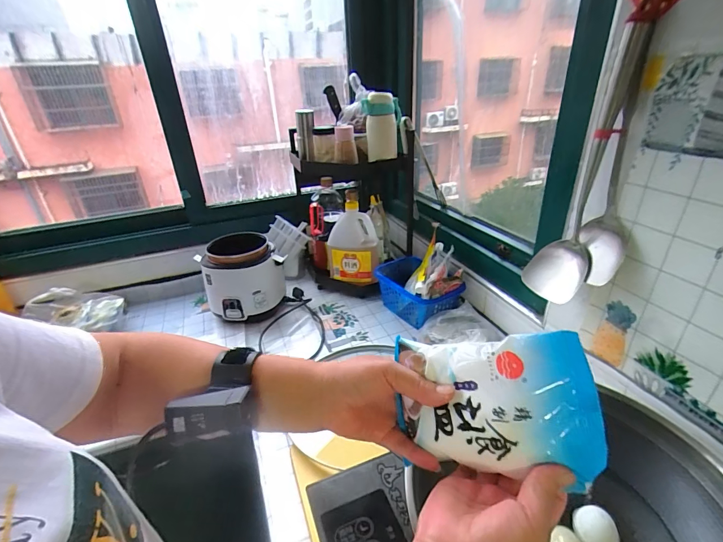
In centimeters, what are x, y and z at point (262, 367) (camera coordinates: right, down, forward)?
(-8.8, 8.5, 32.1)

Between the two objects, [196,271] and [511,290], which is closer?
[511,290]

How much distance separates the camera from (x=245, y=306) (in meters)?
0.922

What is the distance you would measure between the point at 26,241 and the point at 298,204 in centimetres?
75.0

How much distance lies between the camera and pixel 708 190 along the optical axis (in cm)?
41.7

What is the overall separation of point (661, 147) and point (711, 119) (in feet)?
0.175

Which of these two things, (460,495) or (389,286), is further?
(389,286)

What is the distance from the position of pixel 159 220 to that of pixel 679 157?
120.7 centimetres

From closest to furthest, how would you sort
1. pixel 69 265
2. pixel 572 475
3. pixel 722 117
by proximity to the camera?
1. pixel 572 475
2. pixel 722 117
3. pixel 69 265

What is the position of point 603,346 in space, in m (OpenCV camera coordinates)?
(0.389, 0.121, 0.585)

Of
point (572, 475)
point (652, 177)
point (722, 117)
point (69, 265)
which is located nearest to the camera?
point (572, 475)

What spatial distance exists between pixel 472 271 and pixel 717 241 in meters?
0.480

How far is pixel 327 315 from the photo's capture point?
973 millimetres

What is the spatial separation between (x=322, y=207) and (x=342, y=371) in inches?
33.13

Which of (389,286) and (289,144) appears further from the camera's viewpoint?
(289,144)

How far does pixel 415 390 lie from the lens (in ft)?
1.011

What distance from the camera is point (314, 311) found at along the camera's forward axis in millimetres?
984

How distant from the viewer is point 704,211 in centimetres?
42.6

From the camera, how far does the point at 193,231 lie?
43.17 inches

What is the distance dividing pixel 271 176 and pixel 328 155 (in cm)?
25.4

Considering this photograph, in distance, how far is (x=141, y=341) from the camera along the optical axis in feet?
1.095

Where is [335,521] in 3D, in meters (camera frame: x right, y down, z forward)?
(-0.030, 0.289, 0.421)

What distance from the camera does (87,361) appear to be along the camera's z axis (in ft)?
0.944
